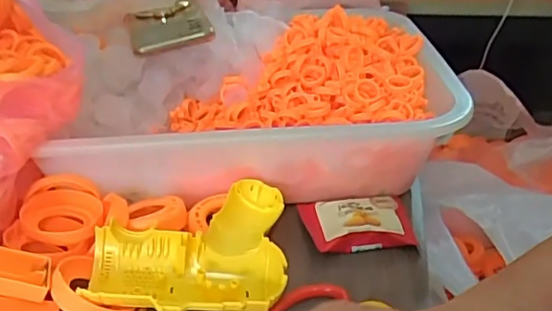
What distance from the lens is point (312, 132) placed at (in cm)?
41.5

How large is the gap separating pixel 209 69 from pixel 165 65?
0.045 meters

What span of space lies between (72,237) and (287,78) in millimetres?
247

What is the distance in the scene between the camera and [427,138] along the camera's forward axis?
0.437m

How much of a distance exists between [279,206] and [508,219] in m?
0.263

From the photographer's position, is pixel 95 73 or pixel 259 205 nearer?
pixel 259 205

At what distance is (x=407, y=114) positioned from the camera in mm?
480

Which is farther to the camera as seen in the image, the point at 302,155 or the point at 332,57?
the point at 332,57

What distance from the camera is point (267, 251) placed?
40.0 cm

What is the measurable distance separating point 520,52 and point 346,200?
0.866 m

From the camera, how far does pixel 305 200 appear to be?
479 mm

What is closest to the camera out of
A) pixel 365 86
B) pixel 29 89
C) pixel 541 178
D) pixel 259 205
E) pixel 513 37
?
pixel 29 89

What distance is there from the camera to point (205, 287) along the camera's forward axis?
38.2 cm

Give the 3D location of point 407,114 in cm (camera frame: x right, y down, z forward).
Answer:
(10.9, -3.4, 48.0)

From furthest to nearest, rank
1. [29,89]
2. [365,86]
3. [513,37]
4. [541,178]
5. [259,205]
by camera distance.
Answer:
[513,37]
[541,178]
[365,86]
[259,205]
[29,89]

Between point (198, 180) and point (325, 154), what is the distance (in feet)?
0.342

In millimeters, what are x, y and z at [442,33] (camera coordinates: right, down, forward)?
(286, -209, 1000)

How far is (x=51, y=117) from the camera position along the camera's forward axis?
424 mm

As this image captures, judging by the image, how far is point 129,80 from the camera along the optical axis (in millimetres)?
563

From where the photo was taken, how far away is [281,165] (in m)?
0.445

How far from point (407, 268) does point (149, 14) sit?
0.361 m

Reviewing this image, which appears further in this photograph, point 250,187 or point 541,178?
point 541,178

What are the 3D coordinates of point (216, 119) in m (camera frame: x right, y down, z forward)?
(-0.058, -0.034, 0.560)
